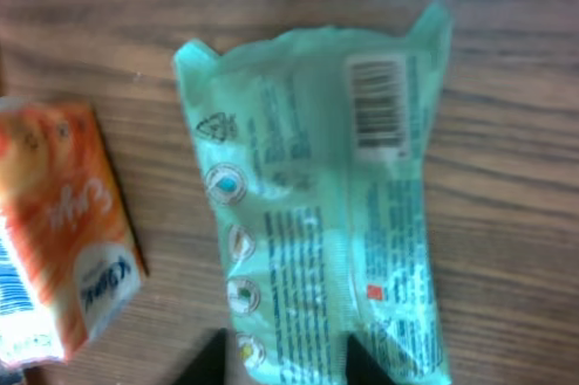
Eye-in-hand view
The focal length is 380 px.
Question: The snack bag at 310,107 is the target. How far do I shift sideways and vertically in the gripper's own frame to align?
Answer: 0.5 cm to the right and 5.4 cm up

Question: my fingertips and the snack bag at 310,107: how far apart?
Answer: 6.3 cm

